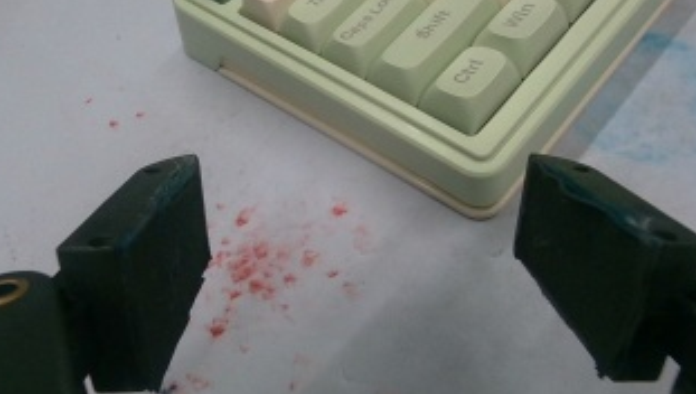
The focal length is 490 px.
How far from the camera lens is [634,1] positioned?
5.49 inches

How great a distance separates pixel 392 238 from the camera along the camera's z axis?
5.52 inches

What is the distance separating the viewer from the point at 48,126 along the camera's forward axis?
0.677ft

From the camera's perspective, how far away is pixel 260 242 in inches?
5.90

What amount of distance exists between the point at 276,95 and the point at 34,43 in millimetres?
157

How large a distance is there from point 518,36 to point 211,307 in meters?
0.114

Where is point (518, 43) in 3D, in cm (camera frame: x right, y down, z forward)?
(4.5, -4.0, 13.0)

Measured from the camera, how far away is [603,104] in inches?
5.80

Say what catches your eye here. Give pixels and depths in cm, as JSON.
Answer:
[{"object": "keyboard", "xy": [446, 61], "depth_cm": 13.6}, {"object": "red speckles", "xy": [256, 263], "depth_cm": 14.6}]

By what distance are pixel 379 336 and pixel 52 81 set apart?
7.75 inches

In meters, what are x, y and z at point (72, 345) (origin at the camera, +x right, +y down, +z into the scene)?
(-0.038, 0.021, 0.065)

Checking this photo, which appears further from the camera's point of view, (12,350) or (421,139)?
(421,139)

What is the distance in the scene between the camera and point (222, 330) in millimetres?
137

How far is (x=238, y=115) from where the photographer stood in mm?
182

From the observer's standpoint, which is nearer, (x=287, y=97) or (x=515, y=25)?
(x=515, y=25)

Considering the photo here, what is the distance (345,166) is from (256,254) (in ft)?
0.131

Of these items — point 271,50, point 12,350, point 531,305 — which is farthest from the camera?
point 271,50

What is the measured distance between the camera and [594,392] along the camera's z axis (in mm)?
108
